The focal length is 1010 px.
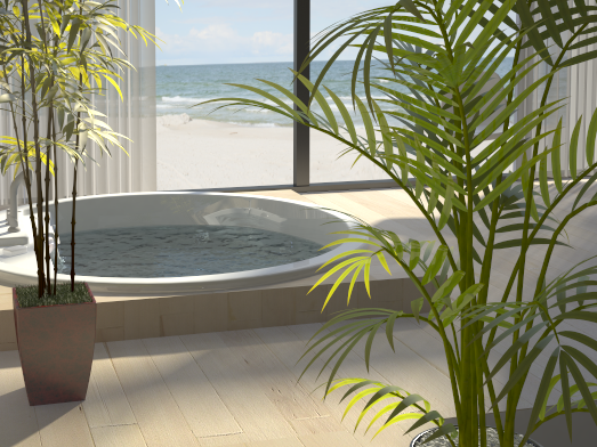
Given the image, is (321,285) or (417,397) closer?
(417,397)

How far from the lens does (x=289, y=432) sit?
251 cm

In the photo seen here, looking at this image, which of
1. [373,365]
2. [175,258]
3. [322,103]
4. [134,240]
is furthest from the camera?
[134,240]

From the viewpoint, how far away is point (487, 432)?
6.40ft

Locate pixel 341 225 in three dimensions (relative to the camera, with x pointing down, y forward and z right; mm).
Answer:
(4, 4129, 173)

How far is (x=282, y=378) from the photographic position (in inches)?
113

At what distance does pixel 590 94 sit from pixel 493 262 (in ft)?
7.27

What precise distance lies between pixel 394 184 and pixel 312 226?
146 cm

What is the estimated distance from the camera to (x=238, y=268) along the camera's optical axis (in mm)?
3917

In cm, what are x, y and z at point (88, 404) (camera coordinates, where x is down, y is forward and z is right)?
(46, 265, -54)

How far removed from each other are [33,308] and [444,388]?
1.11m

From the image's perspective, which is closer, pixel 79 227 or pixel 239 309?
pixel 239 309

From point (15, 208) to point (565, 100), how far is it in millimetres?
3371

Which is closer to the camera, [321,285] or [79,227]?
[321,285]

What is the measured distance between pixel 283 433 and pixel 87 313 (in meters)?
0.58

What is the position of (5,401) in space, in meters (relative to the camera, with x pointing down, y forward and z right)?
(0.46, 2.65, -0.76)

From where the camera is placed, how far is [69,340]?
2603 mm

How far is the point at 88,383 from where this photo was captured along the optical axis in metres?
2.66

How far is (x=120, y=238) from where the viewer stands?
4.38 m

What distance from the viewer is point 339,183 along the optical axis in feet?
18.7

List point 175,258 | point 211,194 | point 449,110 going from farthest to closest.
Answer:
point 449,110 → point 211,194 → point 175,258

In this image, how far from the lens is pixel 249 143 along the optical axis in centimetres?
1599

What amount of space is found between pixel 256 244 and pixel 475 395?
2.51 meters
